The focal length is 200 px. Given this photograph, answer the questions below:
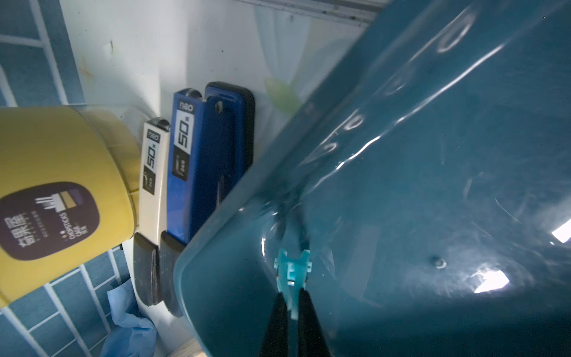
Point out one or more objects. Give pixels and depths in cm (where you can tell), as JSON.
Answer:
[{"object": "teal peg", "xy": [291, 267]}, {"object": "dark tub", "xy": [432, 200], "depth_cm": 9.5}]

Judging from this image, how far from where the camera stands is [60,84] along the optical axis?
0.784 feet

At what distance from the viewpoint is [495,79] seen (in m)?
0.07

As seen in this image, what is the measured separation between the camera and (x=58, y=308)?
0.34m

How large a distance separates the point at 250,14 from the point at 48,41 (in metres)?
0.29

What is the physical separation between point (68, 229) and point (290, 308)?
141mm

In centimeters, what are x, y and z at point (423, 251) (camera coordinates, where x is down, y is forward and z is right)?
(3.3, 10.4, 7.1)

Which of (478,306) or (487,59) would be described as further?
(478,306)

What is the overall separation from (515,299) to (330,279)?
8.9cm

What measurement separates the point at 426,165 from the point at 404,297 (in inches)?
2.97

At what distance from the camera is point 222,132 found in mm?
115

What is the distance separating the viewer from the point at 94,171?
0.13m

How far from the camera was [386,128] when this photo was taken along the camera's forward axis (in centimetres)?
9.2

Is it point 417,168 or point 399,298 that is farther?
point 399,298

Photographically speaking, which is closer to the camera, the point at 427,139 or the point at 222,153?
the point at 427,139

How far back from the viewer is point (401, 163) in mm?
94

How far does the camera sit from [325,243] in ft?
0.43

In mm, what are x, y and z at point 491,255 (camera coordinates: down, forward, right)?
(30, 90, 92)
